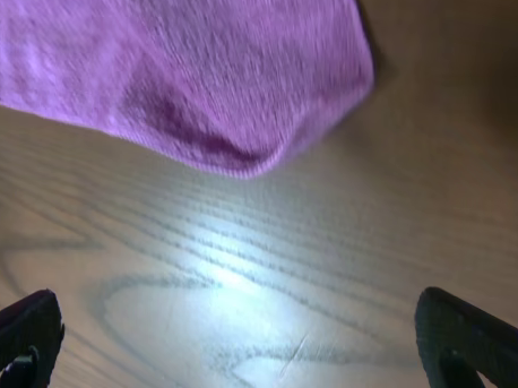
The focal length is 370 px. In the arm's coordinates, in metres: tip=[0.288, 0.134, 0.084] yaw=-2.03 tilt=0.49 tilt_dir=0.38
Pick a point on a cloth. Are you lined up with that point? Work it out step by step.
Cloth: at (212, 69)
Where the gripper would land: (305, 233)
Gap right in the picture ≈ -0.046 m
Gap up in the picture ≈ 0.082 m
Picture right, in the arm's axes = (cos(yaw), sin(yaw)) = (cos(-2.03), sin(-2.03)) = (-0.443, -0.896)
Picture up, in the arm's axes = (-sin(yaw), cos(yaw)) = (0.896, -0.443)
Move = gap right * picture right + gap up * picture up = -0.046 * (-0.443, -0.896) + 0.082 * (0.896, -0.443) = (0.094, 0.005) m
Target = tip + move = (0.288, 0.134) + (0.094, 0.005) = (0.382, 0.139) m
Distance to move = sqrt(0.094^2 + 0.005^2) = 0.094 m
Lined up (within 0.02 m)? 0.094 >= 0.02, so no
